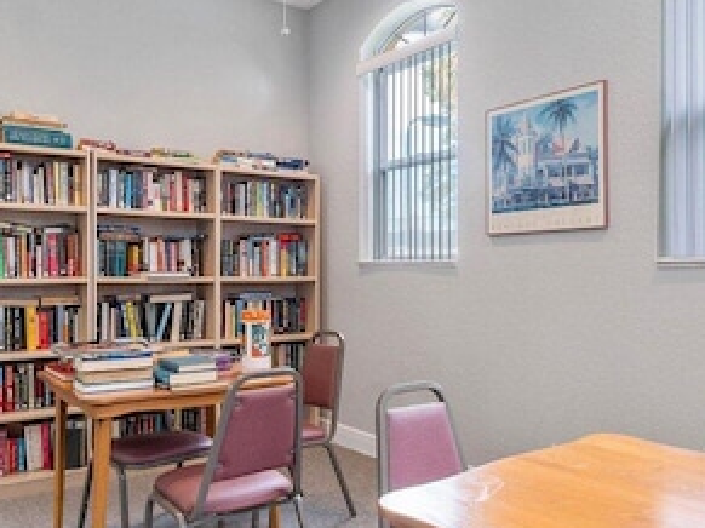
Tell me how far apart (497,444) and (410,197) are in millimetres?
1611

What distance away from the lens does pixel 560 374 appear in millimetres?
3202

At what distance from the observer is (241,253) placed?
4644mm

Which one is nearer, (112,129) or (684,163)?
(684,163)

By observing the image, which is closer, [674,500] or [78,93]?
[674,500]

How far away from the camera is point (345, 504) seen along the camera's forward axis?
3529 mm

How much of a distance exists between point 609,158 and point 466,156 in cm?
98

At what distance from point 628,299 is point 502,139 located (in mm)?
1107

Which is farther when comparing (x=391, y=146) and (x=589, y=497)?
(x=391, y=146)

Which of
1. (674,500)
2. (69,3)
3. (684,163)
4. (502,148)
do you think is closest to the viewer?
(674,500)

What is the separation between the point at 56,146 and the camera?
3.94 m

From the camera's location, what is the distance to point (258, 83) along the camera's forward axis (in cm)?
496

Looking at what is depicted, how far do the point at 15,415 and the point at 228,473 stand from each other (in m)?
2.00

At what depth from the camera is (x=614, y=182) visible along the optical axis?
293 cm

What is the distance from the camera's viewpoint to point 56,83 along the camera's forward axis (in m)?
4.24

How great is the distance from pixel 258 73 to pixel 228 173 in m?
0.85

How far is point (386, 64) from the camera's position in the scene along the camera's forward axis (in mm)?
4381

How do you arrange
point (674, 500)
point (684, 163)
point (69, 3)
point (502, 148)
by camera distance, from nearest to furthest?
1. point (674, 500)
2. point (684, 163)
3. point (502, 148)
4. point (69, 3)

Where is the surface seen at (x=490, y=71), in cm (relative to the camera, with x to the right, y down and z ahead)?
(75, -104, 358)

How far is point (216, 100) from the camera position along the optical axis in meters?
4.79

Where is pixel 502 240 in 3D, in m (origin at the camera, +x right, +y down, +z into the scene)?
(0.81, -0.12, 3.55)

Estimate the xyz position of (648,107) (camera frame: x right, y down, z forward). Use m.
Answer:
(1.27, -0.67, 2.79)

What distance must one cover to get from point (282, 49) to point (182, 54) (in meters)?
0.75
